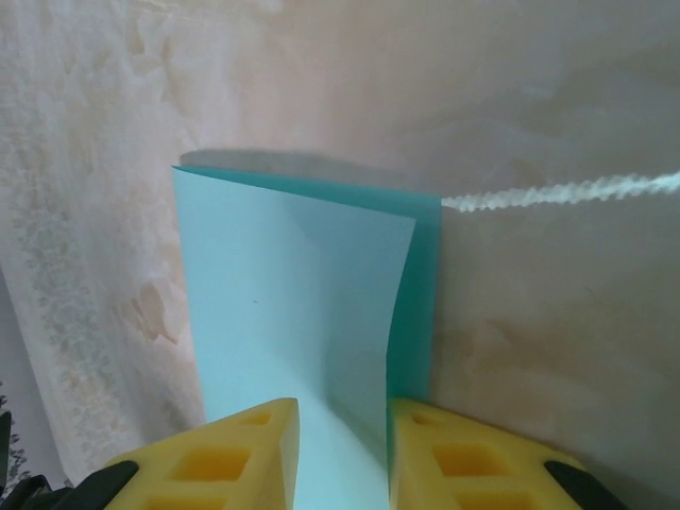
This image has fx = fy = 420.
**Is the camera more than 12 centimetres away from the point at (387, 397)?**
No

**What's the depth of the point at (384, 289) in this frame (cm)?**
8.6 centimetres

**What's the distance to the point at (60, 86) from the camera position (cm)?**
20.3 centimetres

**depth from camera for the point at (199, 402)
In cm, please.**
17.3 centimetres

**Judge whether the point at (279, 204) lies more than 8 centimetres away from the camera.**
Yes

